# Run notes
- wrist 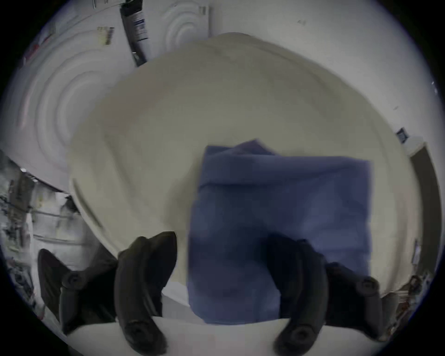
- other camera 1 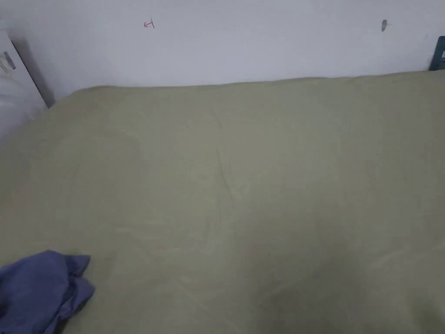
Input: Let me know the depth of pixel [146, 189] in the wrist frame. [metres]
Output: 0.173
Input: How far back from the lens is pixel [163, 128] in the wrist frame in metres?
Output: 0.192
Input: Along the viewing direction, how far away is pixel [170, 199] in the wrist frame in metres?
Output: 0.171
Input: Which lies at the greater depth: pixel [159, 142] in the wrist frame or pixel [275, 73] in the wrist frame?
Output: pixel [275, 73] in the wrist frame
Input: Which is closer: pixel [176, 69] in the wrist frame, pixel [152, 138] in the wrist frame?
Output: pixel [152, 138] in the wrist frame
